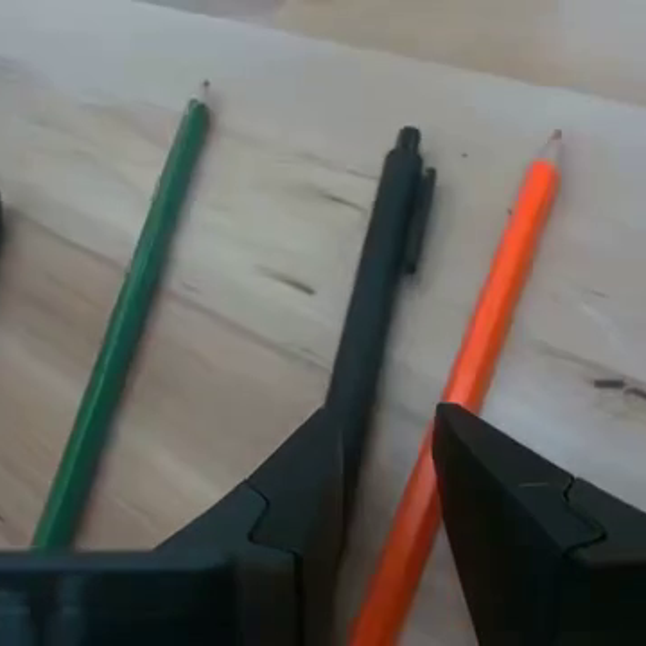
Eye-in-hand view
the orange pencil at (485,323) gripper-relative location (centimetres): right by 2.2, up by 1.2, forward by 2.2
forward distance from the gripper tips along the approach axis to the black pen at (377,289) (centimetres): 3.2
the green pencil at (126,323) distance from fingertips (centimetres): 7.8
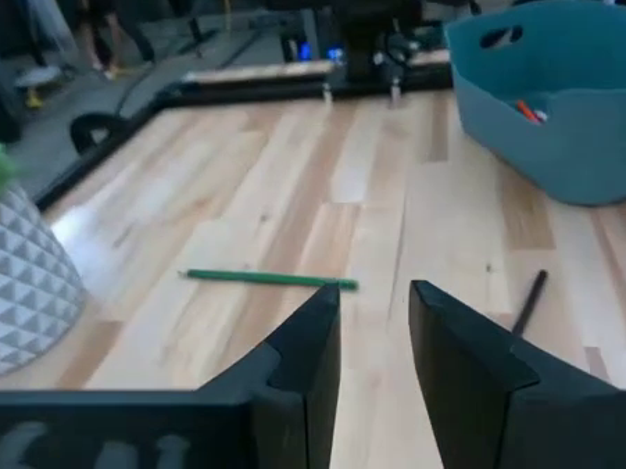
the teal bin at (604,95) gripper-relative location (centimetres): right by 19.4, up by 3.2, forward by 25.1
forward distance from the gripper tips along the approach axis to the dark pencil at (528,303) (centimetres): 20.4
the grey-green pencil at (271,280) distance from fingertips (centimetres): 30.3
